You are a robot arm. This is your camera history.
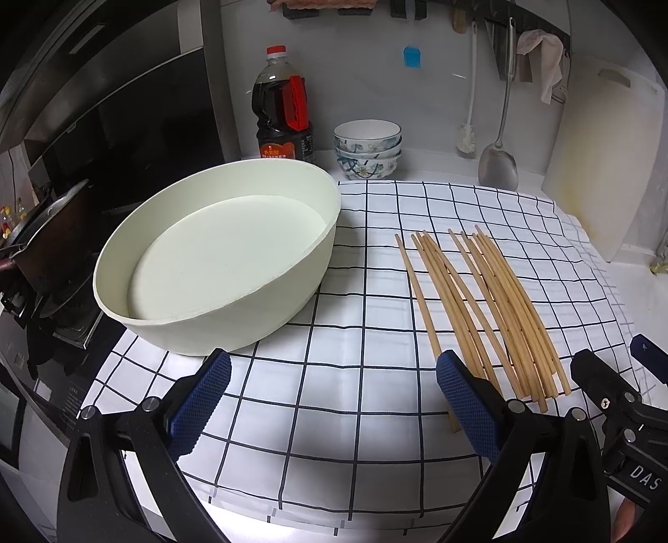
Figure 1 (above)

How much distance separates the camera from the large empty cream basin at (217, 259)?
~26.6 cm
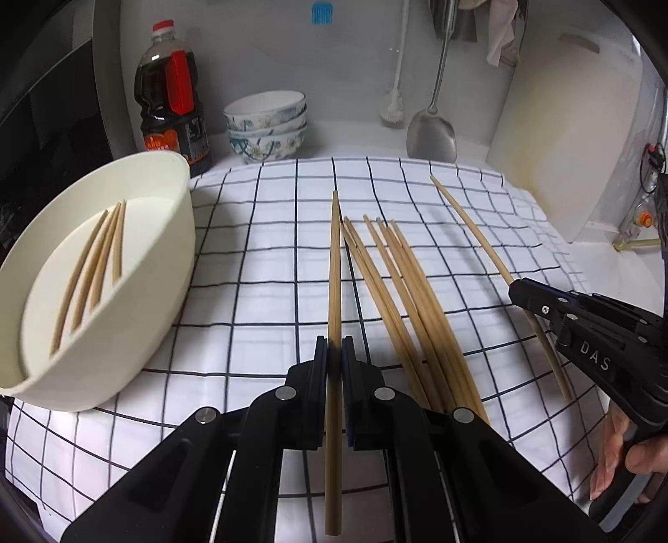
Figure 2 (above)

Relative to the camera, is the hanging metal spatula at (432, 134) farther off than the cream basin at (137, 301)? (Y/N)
Y
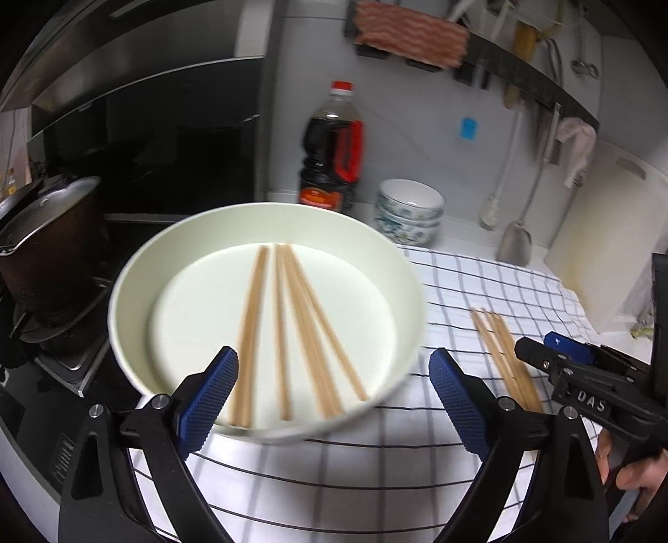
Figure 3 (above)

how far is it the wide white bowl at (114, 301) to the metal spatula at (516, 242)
~61.0 cm
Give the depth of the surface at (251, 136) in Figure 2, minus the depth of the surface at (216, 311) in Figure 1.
12.7 cm
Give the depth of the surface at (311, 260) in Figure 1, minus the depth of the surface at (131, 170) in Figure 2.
-2.8 cm
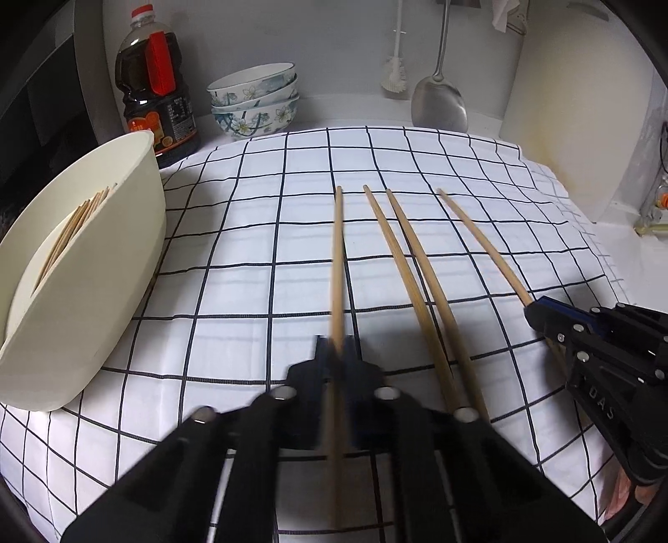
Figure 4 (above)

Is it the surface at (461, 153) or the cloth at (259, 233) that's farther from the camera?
The surface at (461, 153)
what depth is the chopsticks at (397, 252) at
~16.7 cm
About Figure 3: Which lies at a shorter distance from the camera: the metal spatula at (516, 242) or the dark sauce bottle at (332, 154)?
The dark sauce bottle
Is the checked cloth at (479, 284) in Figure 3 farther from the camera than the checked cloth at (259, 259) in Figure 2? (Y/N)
Y
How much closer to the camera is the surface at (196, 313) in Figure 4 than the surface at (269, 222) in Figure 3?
19.3 cm
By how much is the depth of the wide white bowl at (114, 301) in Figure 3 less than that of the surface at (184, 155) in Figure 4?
12.7 cm
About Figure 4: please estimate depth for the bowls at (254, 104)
~23.1 cm
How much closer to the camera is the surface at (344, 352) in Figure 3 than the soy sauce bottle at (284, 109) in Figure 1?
10.2 cm
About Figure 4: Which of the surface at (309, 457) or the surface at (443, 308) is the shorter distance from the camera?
The surface at (309, 457)
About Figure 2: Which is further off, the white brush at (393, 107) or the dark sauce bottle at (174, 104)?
The white brush
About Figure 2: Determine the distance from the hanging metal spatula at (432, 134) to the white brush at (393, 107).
~9.1 cm
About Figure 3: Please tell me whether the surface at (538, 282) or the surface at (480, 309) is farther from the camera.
The surface at (538, 282)
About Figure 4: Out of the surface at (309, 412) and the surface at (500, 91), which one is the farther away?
The surface at (500, 91)
